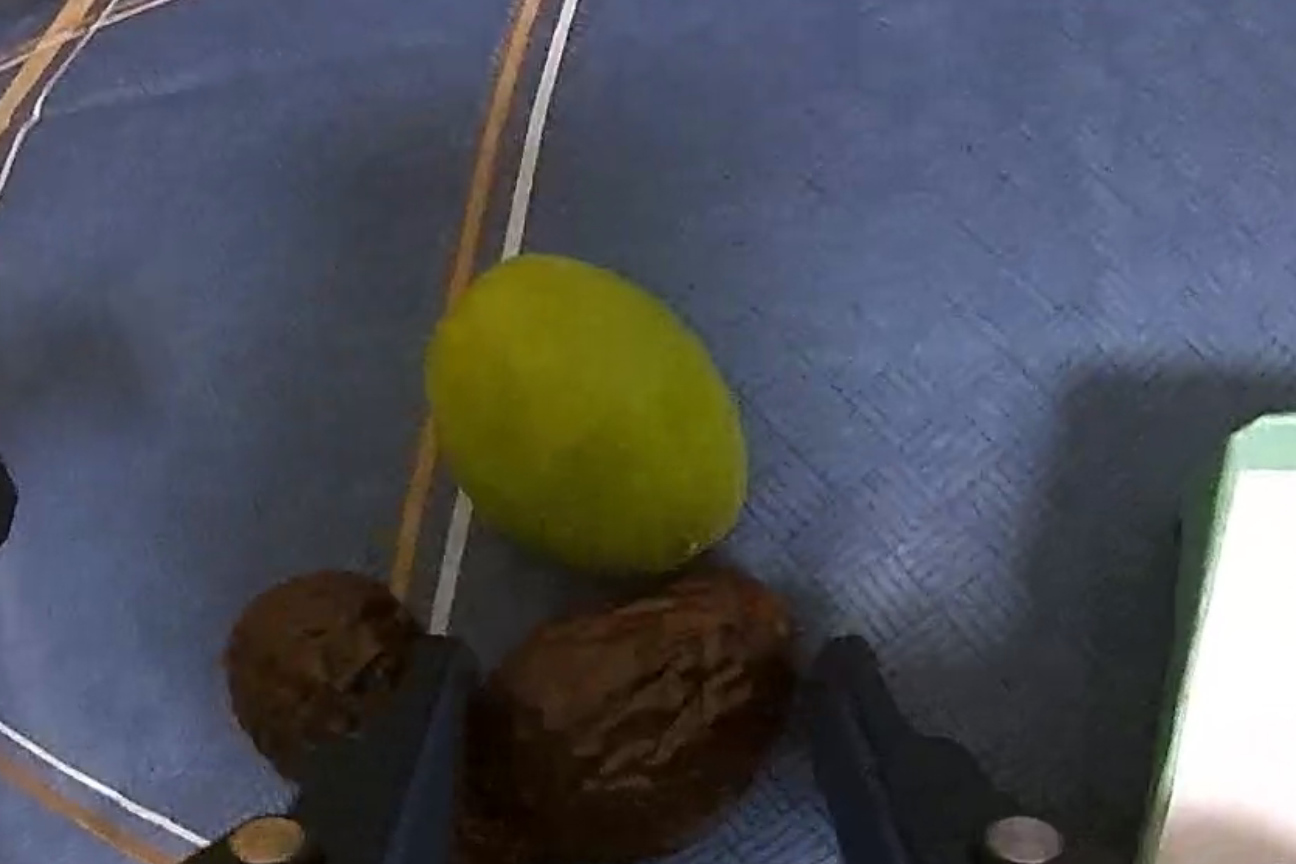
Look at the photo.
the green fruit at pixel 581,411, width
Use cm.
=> 3.7 cm
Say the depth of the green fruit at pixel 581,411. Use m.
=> 0.118 m
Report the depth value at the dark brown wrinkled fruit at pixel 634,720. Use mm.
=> 108 mm
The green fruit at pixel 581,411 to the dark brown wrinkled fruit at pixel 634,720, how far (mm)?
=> 38 mm
